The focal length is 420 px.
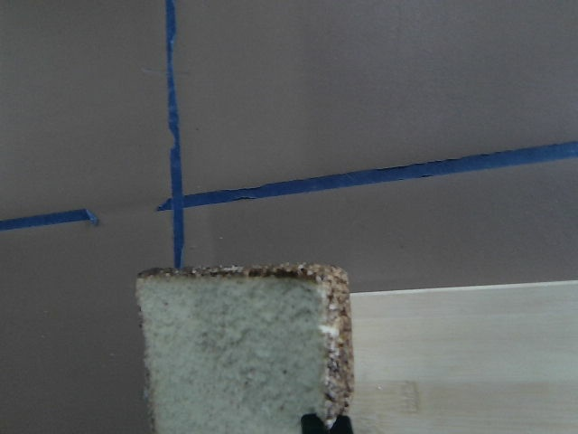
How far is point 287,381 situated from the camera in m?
0.151

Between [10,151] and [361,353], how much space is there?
374mm

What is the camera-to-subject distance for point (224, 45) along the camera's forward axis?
0.342 metres

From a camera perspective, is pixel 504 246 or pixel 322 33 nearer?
pixel 504 246

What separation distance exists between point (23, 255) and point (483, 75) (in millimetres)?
410

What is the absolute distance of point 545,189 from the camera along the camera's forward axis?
26.3cm

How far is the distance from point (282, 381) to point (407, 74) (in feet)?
0.759

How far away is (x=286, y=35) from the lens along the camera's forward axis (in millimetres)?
327

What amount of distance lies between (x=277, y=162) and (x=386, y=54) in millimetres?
110

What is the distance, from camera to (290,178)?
0.313m

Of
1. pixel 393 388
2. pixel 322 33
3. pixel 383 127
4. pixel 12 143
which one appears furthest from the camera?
pixel 12 143

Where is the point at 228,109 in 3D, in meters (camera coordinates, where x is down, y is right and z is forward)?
(-0.085, -0.049, 0.335)

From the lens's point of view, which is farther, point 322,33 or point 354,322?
point 322,33

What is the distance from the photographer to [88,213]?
36.5 cm

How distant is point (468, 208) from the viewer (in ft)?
0.901

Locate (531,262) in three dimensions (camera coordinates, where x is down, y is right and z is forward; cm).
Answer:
(2.9, 15.1, 26.0)

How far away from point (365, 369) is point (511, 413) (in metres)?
0.086

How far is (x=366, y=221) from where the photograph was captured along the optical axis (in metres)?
0.293

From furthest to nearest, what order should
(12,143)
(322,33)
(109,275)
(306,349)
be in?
(12,143), (109,275), (322,33), (306,349)

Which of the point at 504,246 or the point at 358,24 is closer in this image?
the point at 504,246

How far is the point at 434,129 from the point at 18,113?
382 mm

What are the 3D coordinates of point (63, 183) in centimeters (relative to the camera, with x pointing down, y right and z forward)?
(-2.9, -20.5, 37.7)

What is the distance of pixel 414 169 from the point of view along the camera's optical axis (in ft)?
0.943
